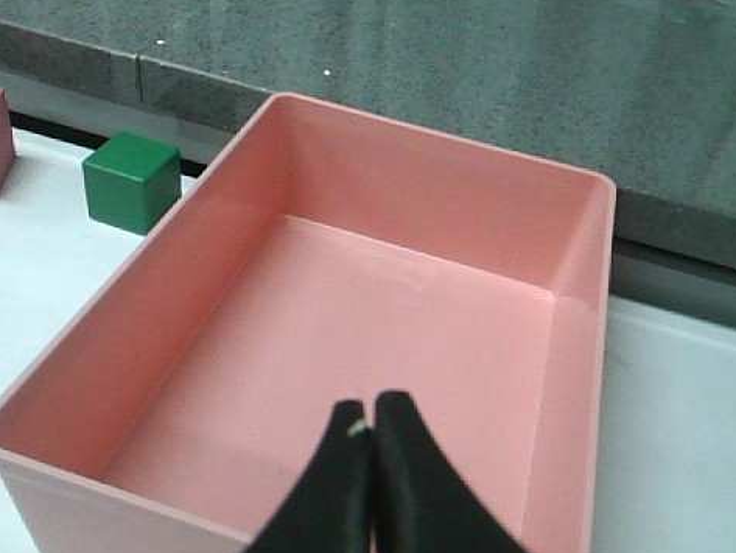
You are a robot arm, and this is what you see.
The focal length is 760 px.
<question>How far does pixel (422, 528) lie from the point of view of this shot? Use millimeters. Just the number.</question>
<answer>78</answer>
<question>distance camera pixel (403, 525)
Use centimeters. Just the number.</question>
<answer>8.1</answer>
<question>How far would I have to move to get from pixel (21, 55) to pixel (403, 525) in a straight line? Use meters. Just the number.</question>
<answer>0.594</answer>
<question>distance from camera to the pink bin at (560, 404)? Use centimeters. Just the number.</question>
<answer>42.3</answer>
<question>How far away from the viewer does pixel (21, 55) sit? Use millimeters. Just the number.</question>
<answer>576</answer>
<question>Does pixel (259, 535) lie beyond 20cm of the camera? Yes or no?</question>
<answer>no</answer>
